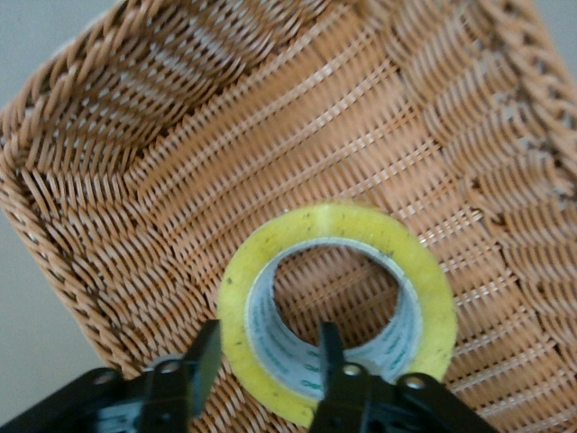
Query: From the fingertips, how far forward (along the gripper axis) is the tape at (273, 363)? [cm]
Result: 1.5 centimeters
